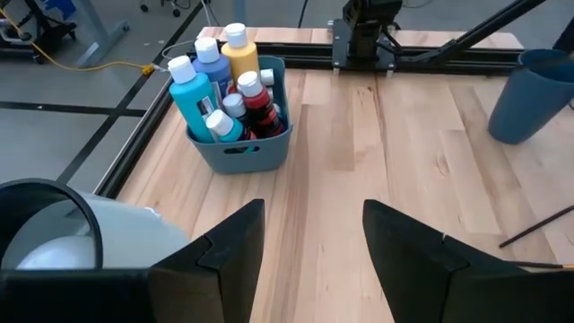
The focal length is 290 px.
Relative to the gripper's fingertips, the paint bottles near [220, 85] is positioned 10 cm left, 2 cm up and 30 cm forward.
From the end effector fingertips to the teal tub near [239, 153] it is 29 cm.
